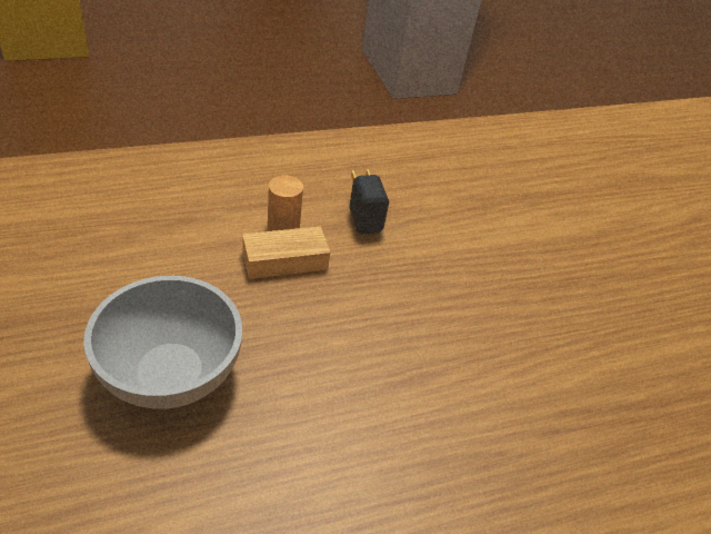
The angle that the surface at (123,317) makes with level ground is 66°.
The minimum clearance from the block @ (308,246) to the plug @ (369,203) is 32 mm.
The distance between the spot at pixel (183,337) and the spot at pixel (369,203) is 174 mm.
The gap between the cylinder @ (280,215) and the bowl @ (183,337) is 101 mm.
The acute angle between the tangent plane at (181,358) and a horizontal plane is 0°.
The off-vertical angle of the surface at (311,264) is 0°.
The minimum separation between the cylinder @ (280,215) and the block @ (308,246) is 11 mm.
